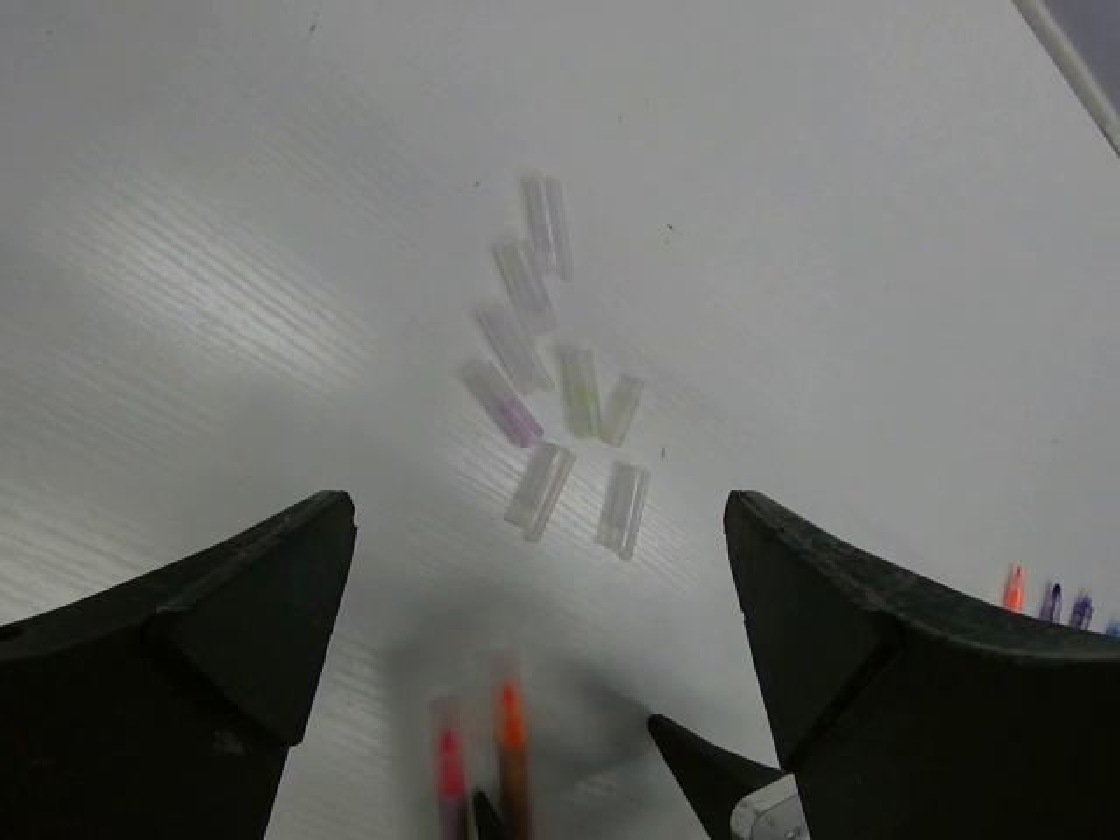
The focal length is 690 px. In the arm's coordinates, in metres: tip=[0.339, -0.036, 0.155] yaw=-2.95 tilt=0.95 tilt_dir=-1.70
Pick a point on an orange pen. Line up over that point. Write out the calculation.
Orange pen: at (1012, 581)
Spot straight below the gripper: (408, 468)
Offset right in the image ≈ 0.386 m
Offset up in the image ≈ -0.085 m
Image right, in the arm's axes = (cos(yaw), sin(yaw)) = (cos(-2.95), sin(-2.95)) = (-0.982, -0.190)
Image up, in the arm's axes = (-sin(yaw), cos(yaw)) = (0.190, -0.982)
Move = offset right · image right + offset up · image up = 0.386 · (-0.982, -0.190) + (-0.085) · (0.190, -0.982) = (-0.395, 0.010) m
Goal = tip + move = (0.339, -0.036) + (-0.395, 0.010) = (-0.056, -0.026) m
Distance to move = √((-0.395)² + 0.010²) = 0.395 m
Lined up before the move (within 0.02 m)? 0.395 ≥ 0.02, so no
